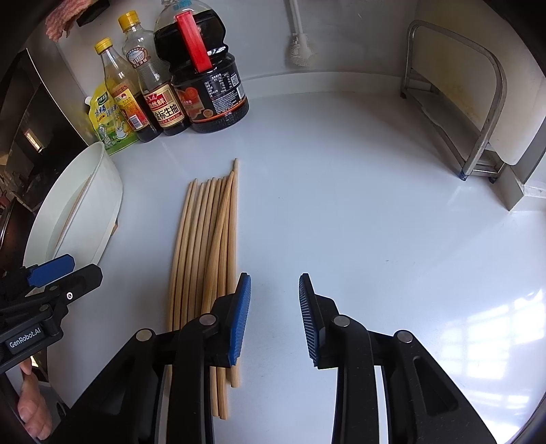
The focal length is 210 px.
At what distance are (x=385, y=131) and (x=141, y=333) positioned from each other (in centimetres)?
31.9

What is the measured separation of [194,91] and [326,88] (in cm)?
22.4

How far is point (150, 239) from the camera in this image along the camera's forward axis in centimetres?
21.3

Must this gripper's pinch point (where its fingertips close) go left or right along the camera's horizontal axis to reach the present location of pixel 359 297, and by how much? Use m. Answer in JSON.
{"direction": "right", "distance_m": 0.065}

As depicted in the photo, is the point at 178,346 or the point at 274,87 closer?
the point at 178,346

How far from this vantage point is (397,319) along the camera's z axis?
133 mm

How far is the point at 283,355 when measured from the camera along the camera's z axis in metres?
0.137

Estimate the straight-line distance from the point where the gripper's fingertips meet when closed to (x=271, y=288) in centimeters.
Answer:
3.7

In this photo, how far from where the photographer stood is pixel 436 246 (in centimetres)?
15.2

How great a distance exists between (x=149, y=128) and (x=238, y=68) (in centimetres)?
19.9

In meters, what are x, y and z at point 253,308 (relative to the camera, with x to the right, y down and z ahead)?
(-0.016, 0.061, 0.159)

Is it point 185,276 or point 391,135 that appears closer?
point 185,276

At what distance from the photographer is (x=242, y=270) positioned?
0.579ft

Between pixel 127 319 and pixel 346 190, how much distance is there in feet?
0.873

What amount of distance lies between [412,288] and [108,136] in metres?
0.597

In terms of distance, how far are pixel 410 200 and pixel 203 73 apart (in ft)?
0.955

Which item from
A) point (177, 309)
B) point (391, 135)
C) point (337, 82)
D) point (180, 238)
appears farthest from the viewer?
point (337, 82)

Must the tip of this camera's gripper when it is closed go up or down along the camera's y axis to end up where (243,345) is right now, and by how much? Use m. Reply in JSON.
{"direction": "down", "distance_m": 0.051}

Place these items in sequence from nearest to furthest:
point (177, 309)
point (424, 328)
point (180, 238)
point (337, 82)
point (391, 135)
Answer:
point (424, 328) → point (177, 309) → point (180, 238) → point (391, 135) → point (337, 82)

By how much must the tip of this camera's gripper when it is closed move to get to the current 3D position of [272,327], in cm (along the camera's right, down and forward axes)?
(-0.3, 3.6, 2.0)

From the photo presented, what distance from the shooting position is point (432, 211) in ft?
0.551

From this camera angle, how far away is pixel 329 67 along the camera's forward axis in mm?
268

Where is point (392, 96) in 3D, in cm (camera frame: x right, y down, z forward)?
(21.6, -24.7, 27.9)

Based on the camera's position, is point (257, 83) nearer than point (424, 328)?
No

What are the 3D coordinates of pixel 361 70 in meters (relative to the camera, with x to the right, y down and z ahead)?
(0.154, -0.283, 0.262)

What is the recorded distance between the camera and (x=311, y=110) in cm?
27.8

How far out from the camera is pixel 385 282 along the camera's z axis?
149 millimetres
